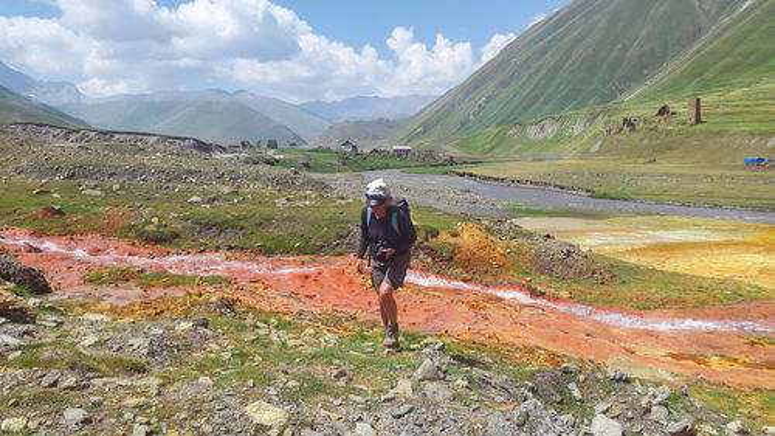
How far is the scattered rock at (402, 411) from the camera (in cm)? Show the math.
Edges: (392, 417), (411, 405)
True size ≈ 37.5 cm
Size in the image = √((411 − 392)² + (417 − 405)²) = 22 px
Focal length ≈ 450 px
Distance from the camera = focal length × true size / size in the image = 450 × 37.5 / 22 = 767.0 cm
